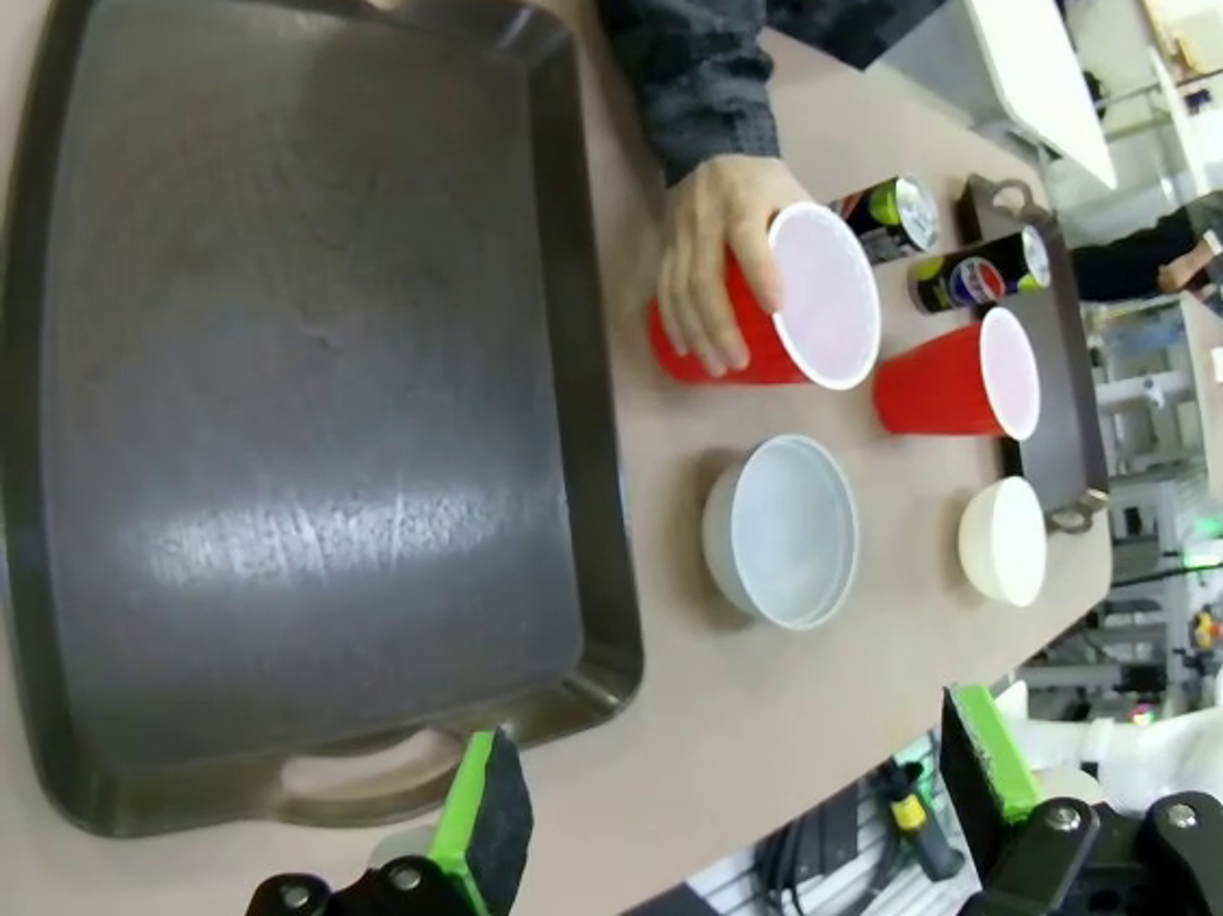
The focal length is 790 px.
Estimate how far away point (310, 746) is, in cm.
28.2
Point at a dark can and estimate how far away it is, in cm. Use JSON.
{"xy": [1003, 267], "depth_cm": 61.7}
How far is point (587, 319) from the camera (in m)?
0.395
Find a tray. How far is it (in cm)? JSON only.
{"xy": [314, 520], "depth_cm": 30.2}
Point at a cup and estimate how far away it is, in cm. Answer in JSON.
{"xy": [968, 382], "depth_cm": 53.0}
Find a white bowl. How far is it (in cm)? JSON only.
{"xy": [782, 538], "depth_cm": 48.8}
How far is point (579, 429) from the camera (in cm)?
39.4
